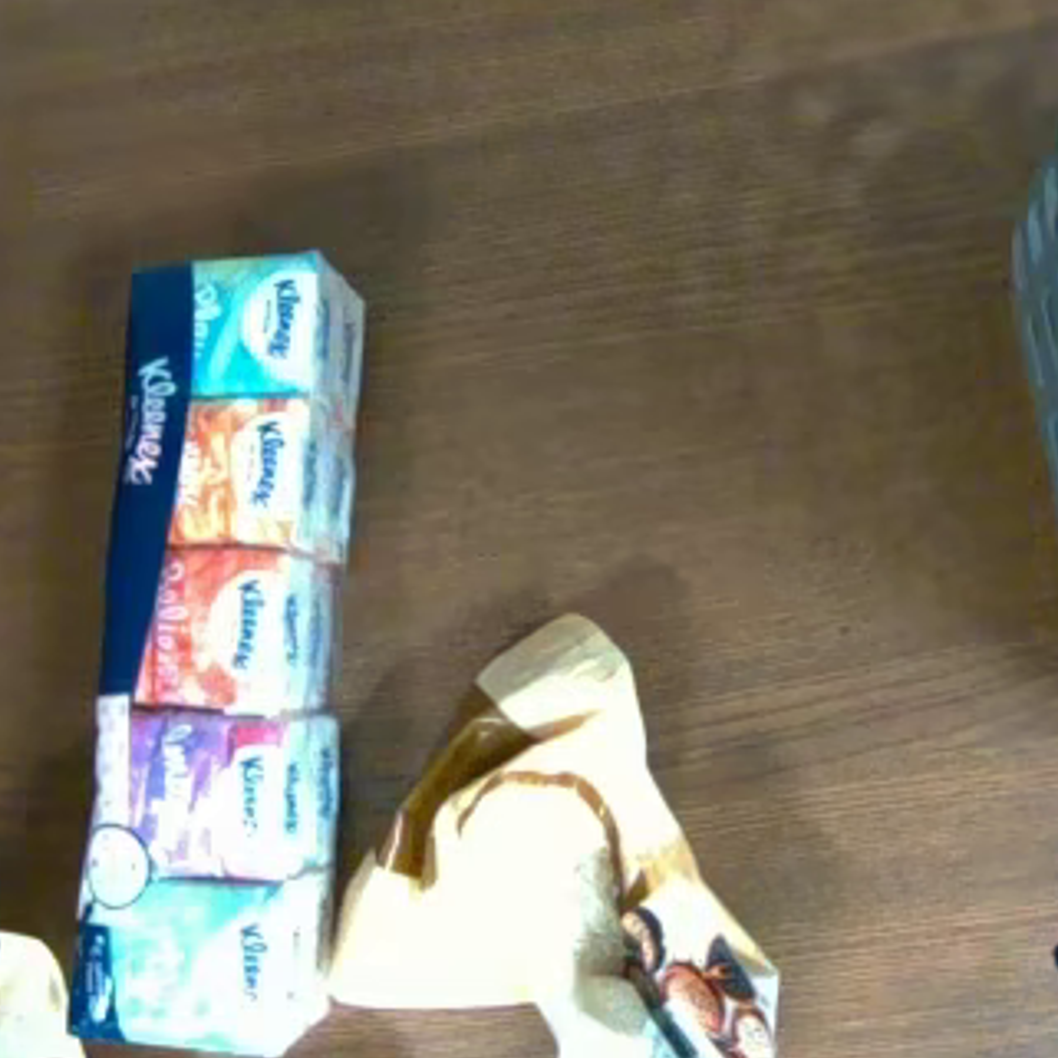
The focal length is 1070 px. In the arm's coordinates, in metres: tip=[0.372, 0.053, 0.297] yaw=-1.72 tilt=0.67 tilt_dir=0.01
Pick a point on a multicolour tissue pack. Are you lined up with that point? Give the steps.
Multicolour tissue pack: pixel (205, 914)
Going straight down, the gripper lands at: (648, 760)
Gap right in the picture ≈ -0.139 m
Gap up in the picture ≈ -0.049 m
Picture right, in the arm's axes = (cos(yaw), sin(yaw)) = (cos(-1.72), sin(-1.72)) = (-0.149, -0.989)
Picture up, in the arm's axes = (-sin(yaw), cos(yaw)) = (0.989, -0.149)
Move = gap right × picture right + gap up × picture up = -0.139 × (-0.149, -0.989) + (-0.049) × (0.989, -0.149) = (-0.028, 0.145) m
Target = tip + move = (0.372, 0.053) + (-0.028, 0.145) = (0.344, 0.198) m
Length of the move = √((-0.028)² + 0.145²) = 0.148 m
Lined up (within 0.02 m)? 0.148 ≥ 0.02, so no
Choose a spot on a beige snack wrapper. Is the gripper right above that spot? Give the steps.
Beige snack wrapper: pixel (529, 898)
Going straight down, the gripper lands at: (648, 760)
Gap right in the picture ≈ -0.039 m
Gap up in the picture ≈ -0.044 m
Picture right, in the arm's axes = (cos(yaw), sin(yaw)) = (cos(-1.72), sin(-1.72)) = (-0.149, -0.989)
Picture up, in the arm's axes = (-sin(yaw), cos(yaw)) = (0.989, -0.149)
Move = gap right × picture right + gap up × picture up = -0.039 × (-0.149, -0.989) + (-0.044) × (0.989, -0.149) = (-0.038, 0.045) m
Target = tip + move = (0.372, 0.053) + (-0.038, 0.045) = (0.334, 0.098) m
Length of the move = √((-0.038)² + 0.045²) = 0.059 m
Lined up (within 0.02 m)? 0.059 ≥ 0.02, so no
